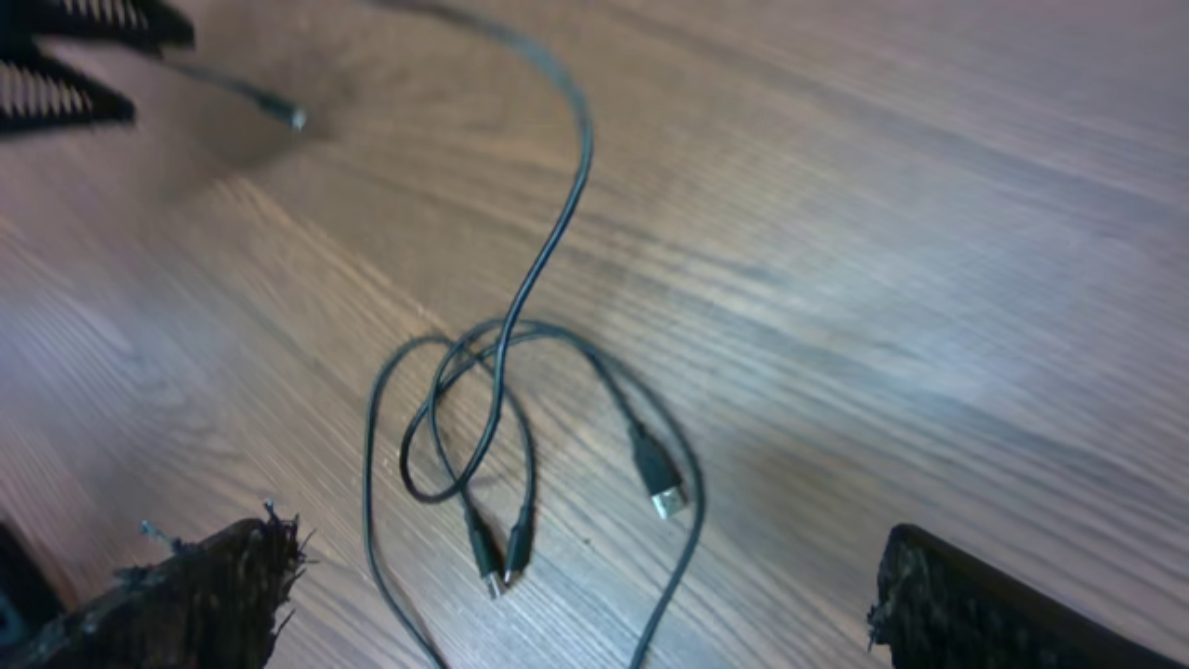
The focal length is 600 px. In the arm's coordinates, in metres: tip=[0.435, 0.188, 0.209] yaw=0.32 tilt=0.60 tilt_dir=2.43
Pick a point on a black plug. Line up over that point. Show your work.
Black plug: at (654, 463)
Where the gripper would land: (735, 434)
Offset right in the image: about -0.040 m
Offset up in the image: about -0.015 m
Image right, in the arm's axes = (cos(yaw), sin(yaw)) = (cos(0.32), sin(0.32)) = (0.949, 0.315)
Image up, in the arm's axes = (-sin(yaw), cos(yaw)) = (-0.315, 0.949)
Move = offset right * image right + offset up * image up = -0.040 * (0.949, 0.315) + (-0.015) * (-0.315, 0.949) = (-0.033, -0.027) m
Target = tip + move = (0.435, 0.188) + (-0.033, -0.027) = (0.402, 0.161) m
Distance to move = sqrt((-0.033)^2 + (-0.027)^2) = 0.043 m
Already lined up (within 0.02 m)? 0.043 >= 0.02, so no
